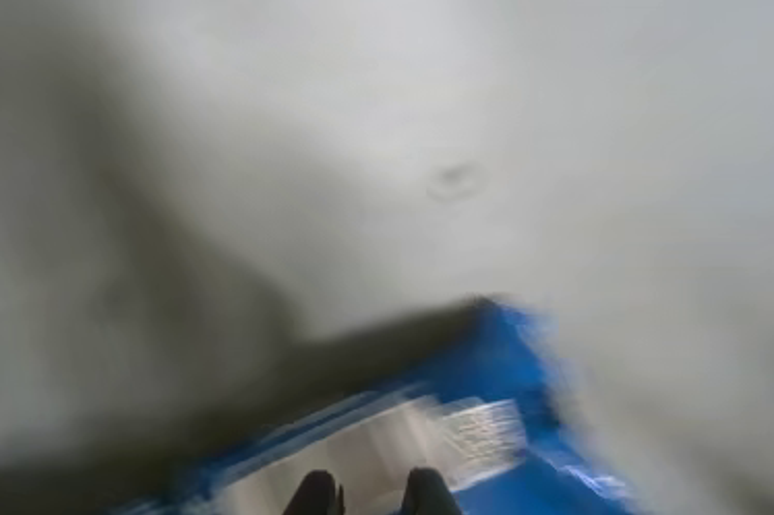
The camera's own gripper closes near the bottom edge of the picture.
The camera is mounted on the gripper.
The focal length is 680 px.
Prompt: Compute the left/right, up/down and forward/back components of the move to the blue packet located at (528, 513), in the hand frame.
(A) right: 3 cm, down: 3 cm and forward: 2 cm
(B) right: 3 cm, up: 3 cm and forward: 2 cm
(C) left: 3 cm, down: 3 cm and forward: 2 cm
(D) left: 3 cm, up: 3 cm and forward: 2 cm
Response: (A) right: 3 cm, down: 3 cm and forward: 2 cm

